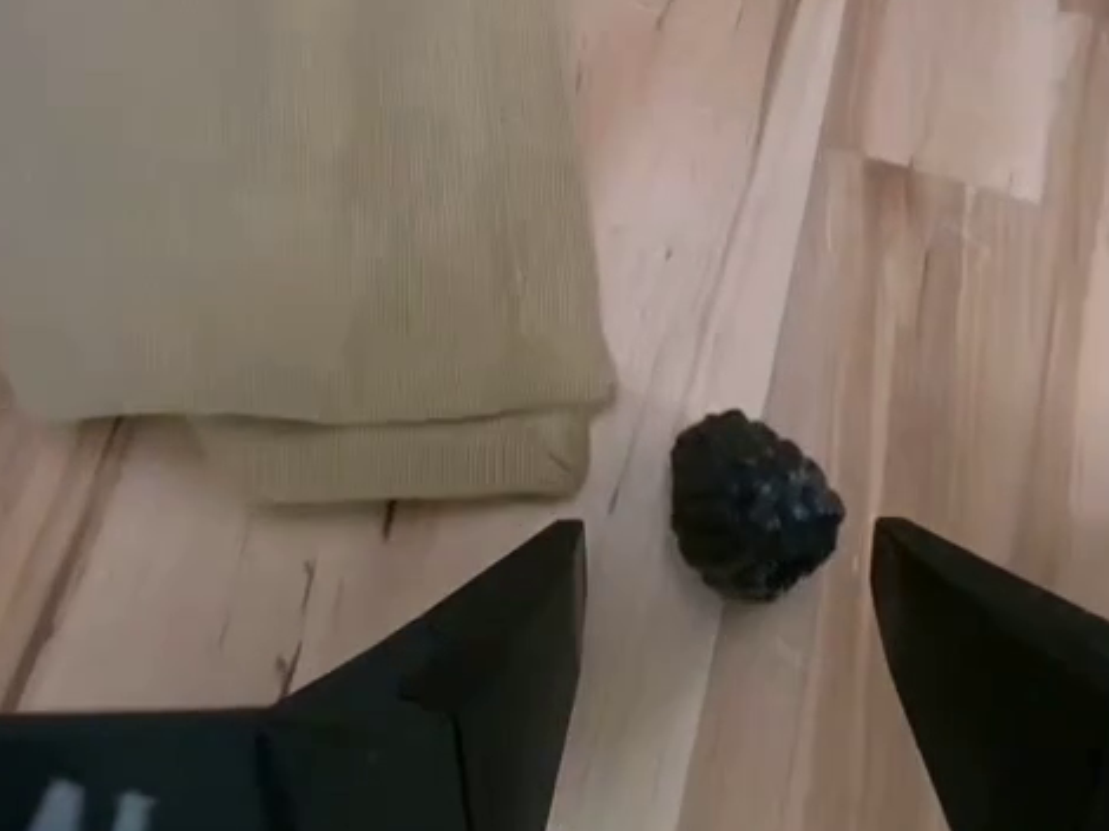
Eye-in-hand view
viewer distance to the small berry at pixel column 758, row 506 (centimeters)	10.1
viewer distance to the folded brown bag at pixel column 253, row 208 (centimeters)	11.8
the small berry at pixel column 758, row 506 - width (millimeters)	27
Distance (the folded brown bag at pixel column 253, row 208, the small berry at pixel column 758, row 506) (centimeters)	9.0
